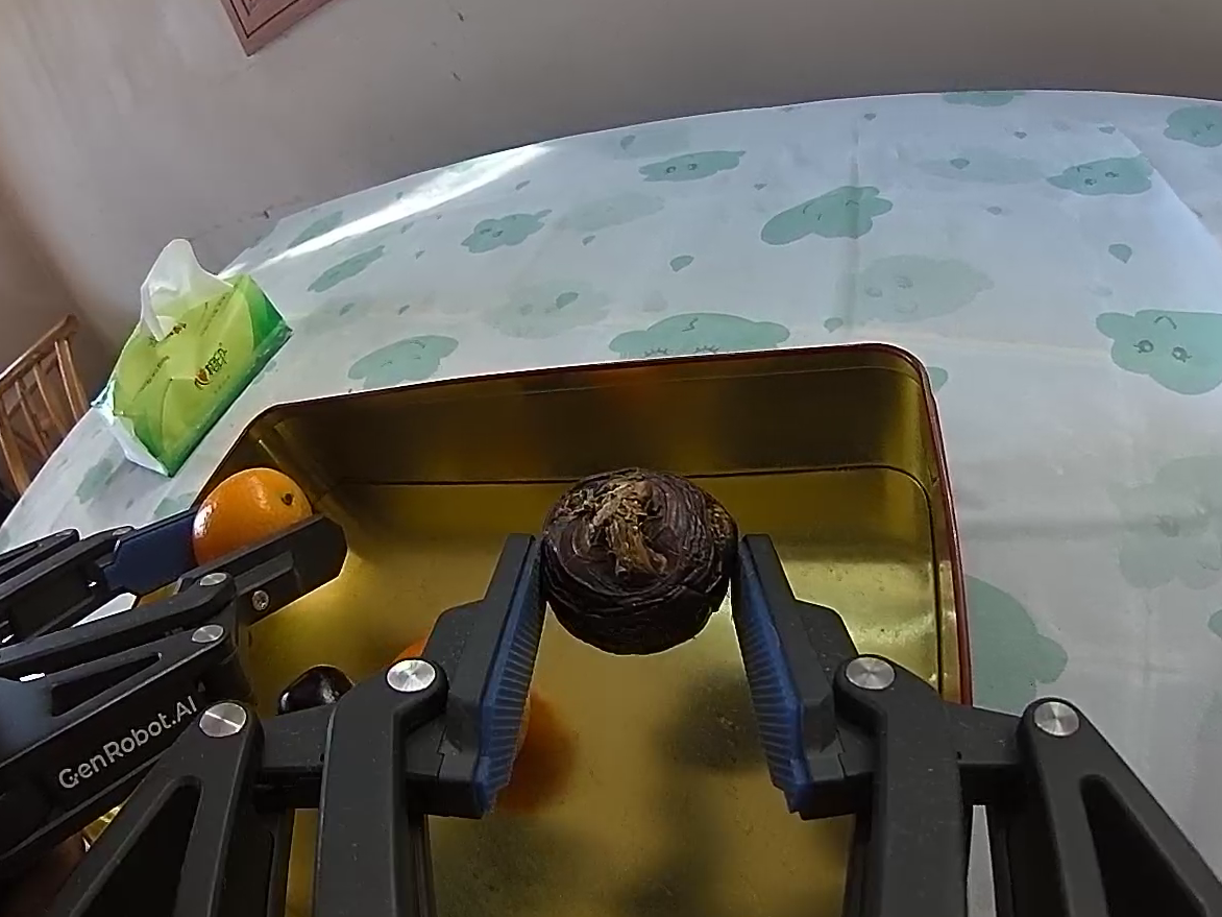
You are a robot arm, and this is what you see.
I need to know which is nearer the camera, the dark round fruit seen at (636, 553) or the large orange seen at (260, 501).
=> the dark round fruit
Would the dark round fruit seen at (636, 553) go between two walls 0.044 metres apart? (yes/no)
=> yes
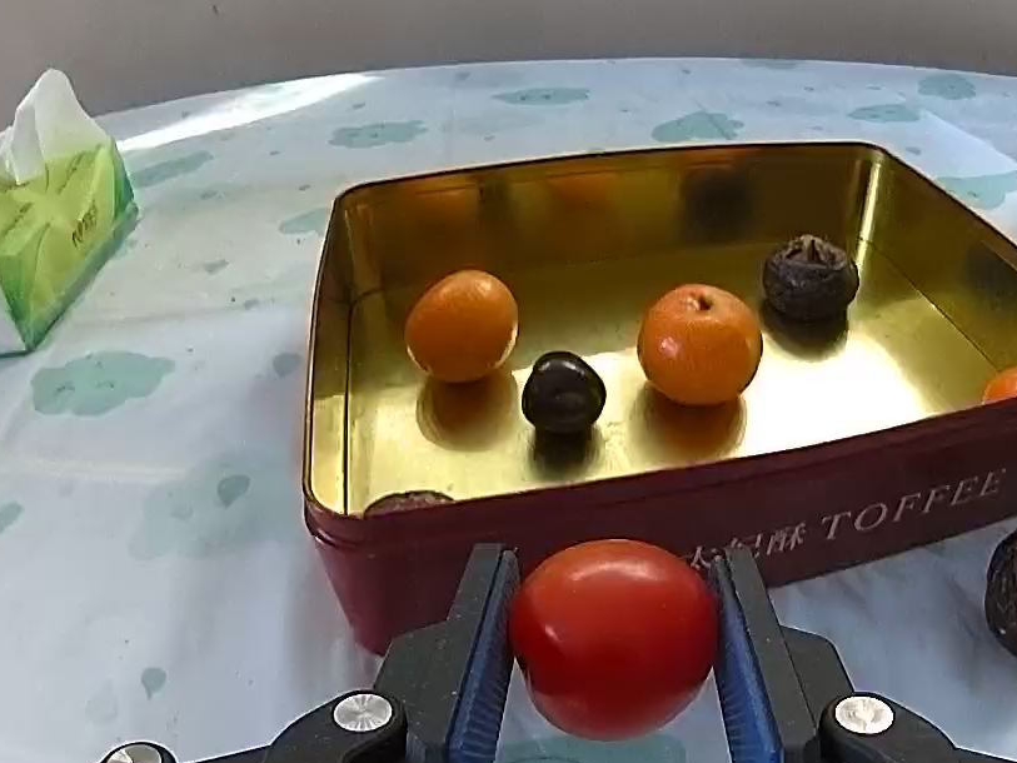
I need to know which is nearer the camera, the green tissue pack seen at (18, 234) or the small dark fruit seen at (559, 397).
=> the small dark fruit
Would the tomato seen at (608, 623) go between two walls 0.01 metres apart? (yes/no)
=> no
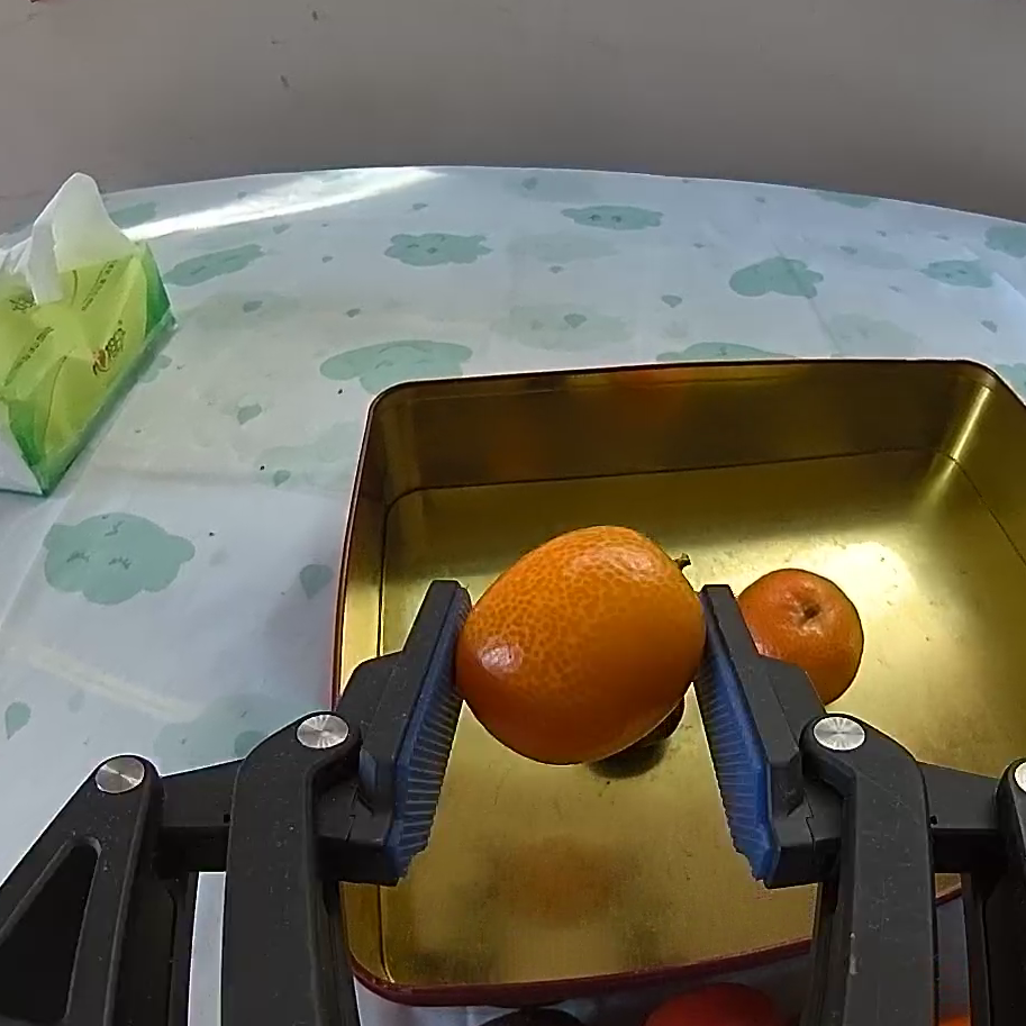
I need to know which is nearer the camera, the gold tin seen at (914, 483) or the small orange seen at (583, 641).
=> the small orange
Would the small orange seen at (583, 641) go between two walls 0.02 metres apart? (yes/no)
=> no
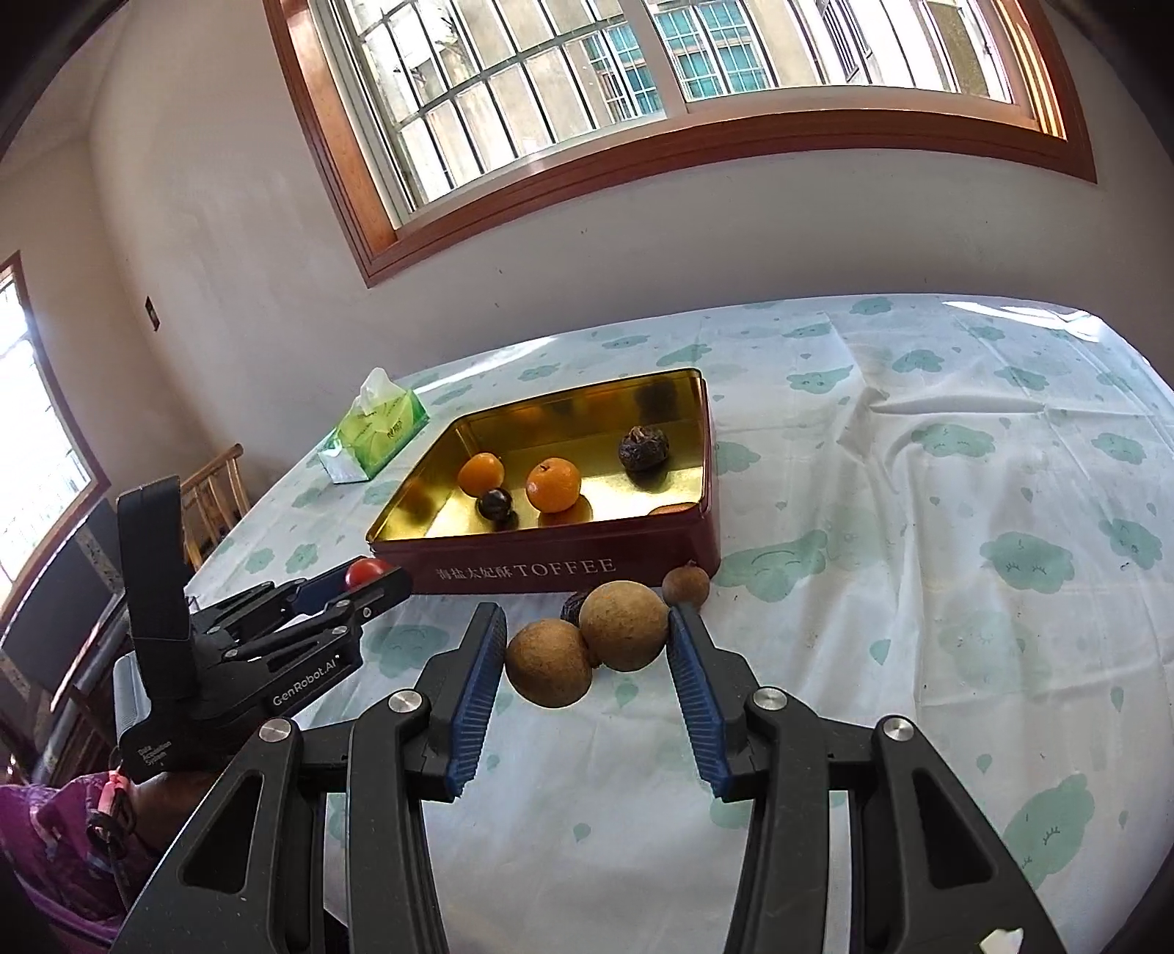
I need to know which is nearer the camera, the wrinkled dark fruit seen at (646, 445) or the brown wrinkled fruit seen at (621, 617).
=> the brown wrinkled fruit
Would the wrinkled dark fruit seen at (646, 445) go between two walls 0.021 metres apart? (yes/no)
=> no
